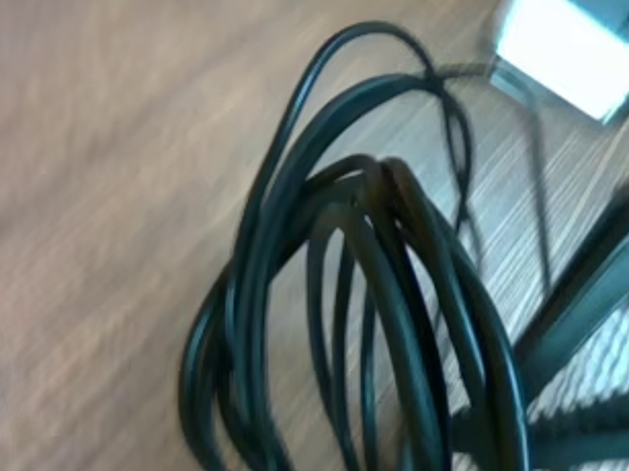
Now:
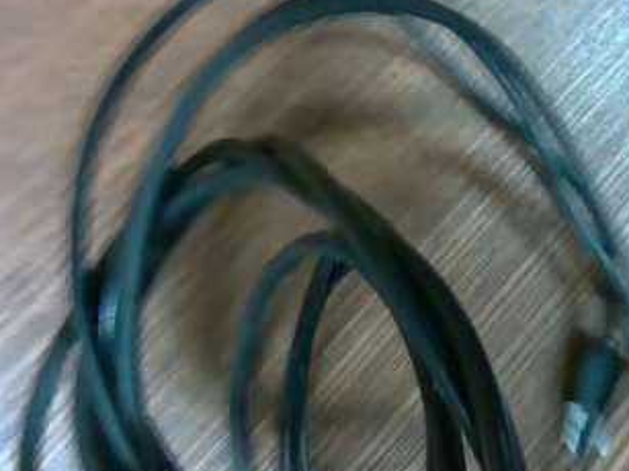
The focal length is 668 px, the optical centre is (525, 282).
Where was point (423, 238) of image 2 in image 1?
[301, 389]
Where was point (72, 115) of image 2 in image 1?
[35, 329]
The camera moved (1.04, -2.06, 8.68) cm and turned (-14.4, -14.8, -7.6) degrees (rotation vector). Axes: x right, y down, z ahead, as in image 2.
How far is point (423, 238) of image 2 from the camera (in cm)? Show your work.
Same point in image 1: (301, 389)
Lens distortion: small
With the camera's turn undone = (301, 389) rotated by (14.4, 14.8, 7.6) degrees = (482, 201)
Parallax in x = 482 - 423 = 59 px
Pixels from centre = 482 - 525 = -43 px
Depth = (focal length × move right - pixels from centre × move ahead) / parallax = (668 × 1.04 - (-43) × 8.68) / 59 = (694.72 - (-373.24)) / 59 = 1067.96 / 59 = 18.1 cm
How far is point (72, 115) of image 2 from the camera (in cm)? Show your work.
Same point in image 1: (35, 329)
Lens distortion: small
With the camera's turn undone = (35, 329) rotated by (14.4, 14.8, 7.6) degrees = (263, 117)
Parallax in x = 263 - 72 = 191 px
Pixels from centre = 263 - 525 = -262 px
Depth = (focal length × move right - pixels from centre × move ahead) / parallax = (668 × 1.04 - (-262) × 8.68) / 191 = (694.72 - (-2274.16)) / 191 = 2968.88 / 191 = 15.5 cm
